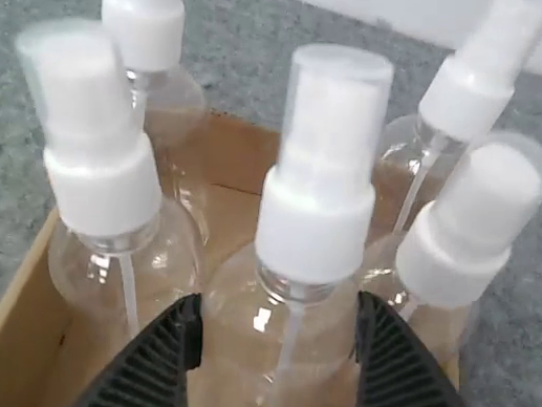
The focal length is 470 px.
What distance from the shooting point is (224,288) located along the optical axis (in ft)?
0.427

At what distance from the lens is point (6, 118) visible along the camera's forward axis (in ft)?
1.125

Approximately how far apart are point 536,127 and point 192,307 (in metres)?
0.421

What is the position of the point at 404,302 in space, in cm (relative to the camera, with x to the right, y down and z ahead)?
(4.9, 3.6, 17.0)

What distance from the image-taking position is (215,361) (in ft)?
0.437

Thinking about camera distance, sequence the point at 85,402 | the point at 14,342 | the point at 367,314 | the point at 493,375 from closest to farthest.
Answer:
the point at 85,402
the point at 367,314
the point at 14,342
the point at 493,375

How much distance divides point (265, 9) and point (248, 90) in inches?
5.29

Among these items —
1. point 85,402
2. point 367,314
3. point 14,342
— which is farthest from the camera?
point 14,342

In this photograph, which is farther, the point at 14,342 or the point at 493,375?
the point at 493,375

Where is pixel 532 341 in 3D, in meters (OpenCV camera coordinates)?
(0.165, 0.087, 0.289)

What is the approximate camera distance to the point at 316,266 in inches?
4.52

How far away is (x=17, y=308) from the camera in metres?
0.195

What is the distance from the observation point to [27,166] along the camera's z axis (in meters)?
0.322

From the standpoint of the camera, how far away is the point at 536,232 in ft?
1.140

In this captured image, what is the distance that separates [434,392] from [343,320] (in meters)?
0.040

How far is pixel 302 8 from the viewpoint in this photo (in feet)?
1.671

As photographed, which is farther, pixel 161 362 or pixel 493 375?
pixel 493 375

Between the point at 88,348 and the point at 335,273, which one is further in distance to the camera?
the point at 88,348

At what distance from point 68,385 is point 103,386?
0.532 ft

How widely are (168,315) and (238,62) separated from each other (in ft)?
1.165

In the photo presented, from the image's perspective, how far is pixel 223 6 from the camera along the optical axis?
0.494 metres

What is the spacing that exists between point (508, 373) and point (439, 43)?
14.72 inches

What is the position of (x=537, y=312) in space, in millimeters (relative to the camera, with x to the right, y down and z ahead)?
(176, 72, 303)
